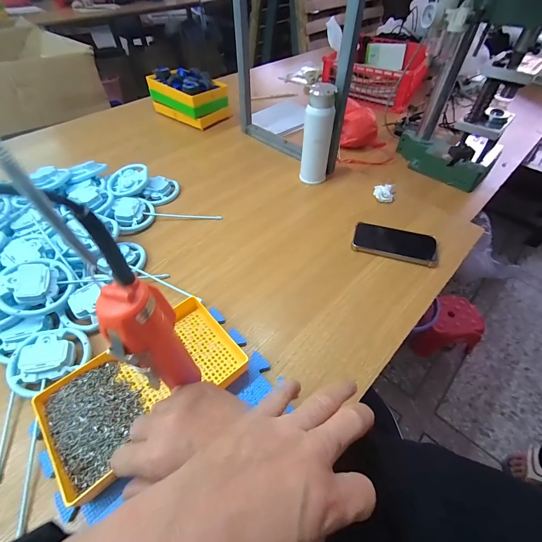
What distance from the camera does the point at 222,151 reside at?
0.876m

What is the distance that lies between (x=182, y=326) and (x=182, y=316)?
1.9cm

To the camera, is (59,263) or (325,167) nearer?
(59,263)

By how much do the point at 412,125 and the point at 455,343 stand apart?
941mm

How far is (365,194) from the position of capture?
72.5cm

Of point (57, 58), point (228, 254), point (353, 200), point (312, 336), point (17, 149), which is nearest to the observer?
point (312, 336)

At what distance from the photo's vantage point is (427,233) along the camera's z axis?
633 millimetres

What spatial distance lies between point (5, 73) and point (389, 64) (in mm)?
1624

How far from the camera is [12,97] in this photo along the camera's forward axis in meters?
1.123

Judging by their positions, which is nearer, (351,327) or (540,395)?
(351,327)

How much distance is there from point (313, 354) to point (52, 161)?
3.335 ft

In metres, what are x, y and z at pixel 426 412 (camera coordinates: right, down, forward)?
(0.617, 0.561, 1.141)

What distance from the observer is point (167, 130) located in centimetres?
97.8

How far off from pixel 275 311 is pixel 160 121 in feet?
2.859

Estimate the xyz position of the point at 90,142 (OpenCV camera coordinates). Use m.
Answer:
(-0.578, -0.411, 0.922)

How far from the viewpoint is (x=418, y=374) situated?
123.4cm

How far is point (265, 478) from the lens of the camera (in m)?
0.151

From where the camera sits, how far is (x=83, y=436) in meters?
0.343

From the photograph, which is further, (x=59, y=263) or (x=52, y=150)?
(x=52, y=150)

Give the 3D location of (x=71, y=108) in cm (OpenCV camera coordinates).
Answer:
(-85.6, -69.3, 123.4)

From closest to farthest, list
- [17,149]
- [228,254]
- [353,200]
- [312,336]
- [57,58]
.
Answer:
[312,336] → [228,254] → [353,200] → [17,149] → [57,58]

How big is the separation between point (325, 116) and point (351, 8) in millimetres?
180

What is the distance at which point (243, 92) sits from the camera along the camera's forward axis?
0.858 meters
